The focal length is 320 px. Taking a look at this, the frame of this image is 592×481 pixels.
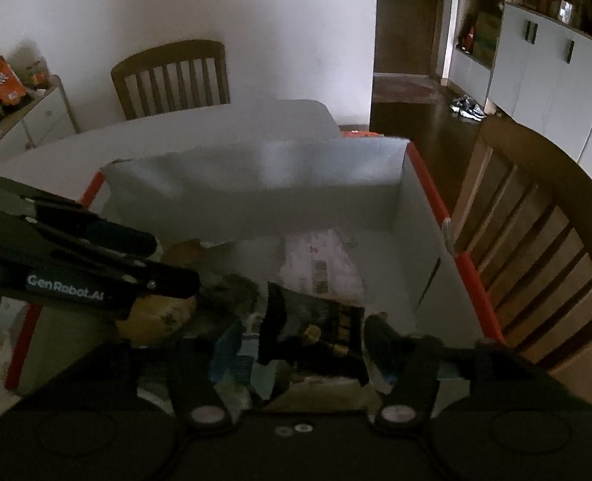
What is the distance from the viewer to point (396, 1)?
2.080 m

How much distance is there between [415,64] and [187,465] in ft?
10.489

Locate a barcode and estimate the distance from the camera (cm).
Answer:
[320,266], 23.8 cm

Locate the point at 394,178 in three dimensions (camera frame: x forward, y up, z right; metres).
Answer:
(0.273, 0.055, 0.087)

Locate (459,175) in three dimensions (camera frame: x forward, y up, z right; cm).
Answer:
(163.0, 37.0, 91.5)

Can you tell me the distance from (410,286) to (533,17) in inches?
84.48

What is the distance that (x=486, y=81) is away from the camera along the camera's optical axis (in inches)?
74.91

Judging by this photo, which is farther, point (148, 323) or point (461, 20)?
point (461, 20)

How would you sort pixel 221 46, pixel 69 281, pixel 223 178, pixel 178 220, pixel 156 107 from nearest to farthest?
pixel 69 281 < pixel 223 178 < pixel 178 220 < pixel 221 46 < pixel 156 107

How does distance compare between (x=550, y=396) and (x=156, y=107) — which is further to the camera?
(x=156, y=107)

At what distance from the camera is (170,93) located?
43.44 inches

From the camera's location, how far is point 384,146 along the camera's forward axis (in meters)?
0.251

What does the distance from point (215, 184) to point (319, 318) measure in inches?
6.22

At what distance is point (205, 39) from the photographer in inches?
36.99

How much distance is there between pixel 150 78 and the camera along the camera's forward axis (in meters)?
1.040

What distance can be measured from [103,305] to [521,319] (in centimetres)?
63.8

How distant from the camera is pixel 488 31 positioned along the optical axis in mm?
1682

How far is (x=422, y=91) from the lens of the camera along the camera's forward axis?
2.369 meters
